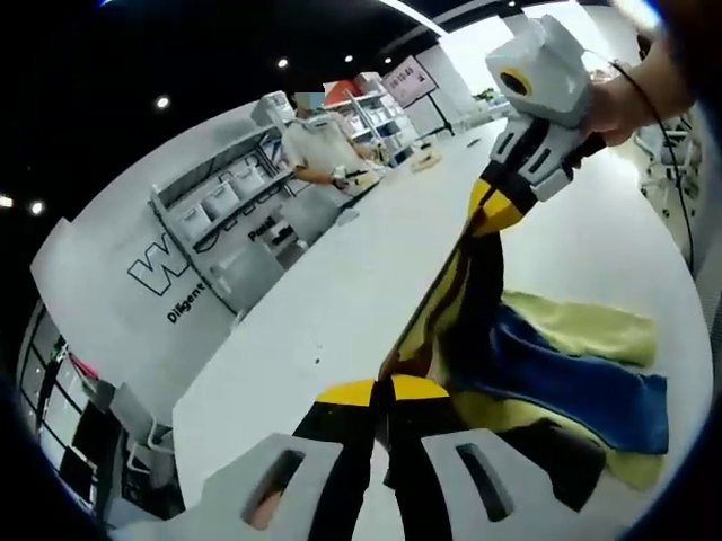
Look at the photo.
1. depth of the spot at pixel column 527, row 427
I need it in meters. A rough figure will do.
Its depth is about 0.12 meters.
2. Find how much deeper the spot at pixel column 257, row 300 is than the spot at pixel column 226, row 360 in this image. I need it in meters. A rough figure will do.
Just about 1.09 meters.
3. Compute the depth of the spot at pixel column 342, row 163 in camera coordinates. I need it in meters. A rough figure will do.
Somewhere near 1.34 meters.
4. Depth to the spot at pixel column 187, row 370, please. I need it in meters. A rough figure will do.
The depth is 1.72 meters.
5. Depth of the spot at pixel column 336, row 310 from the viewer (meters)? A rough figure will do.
Roughly 0.50 meters from the viewpoint.
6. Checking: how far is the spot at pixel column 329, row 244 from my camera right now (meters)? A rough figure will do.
0.95 meters or so.
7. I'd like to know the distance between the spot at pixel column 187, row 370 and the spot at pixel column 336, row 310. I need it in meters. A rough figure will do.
I get 2.29 meters.
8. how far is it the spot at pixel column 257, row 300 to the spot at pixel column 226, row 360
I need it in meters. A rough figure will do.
About 1.17 meters.
